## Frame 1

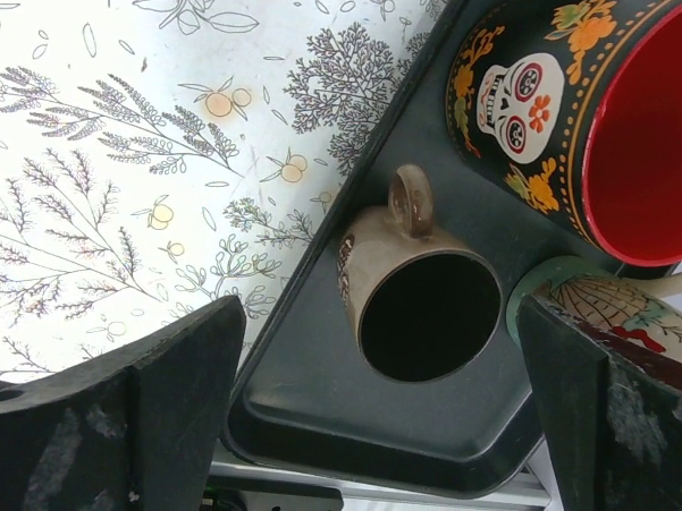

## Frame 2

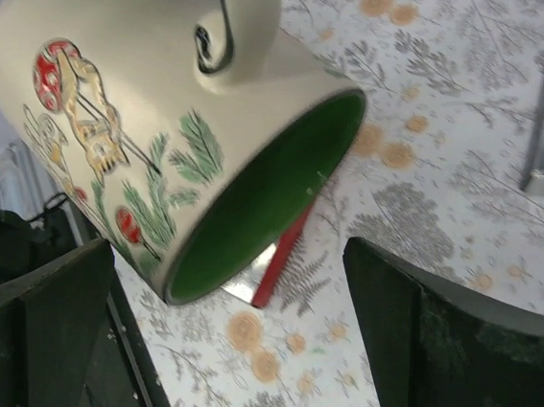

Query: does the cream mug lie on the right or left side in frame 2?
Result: Left.
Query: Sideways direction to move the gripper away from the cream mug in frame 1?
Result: Left.
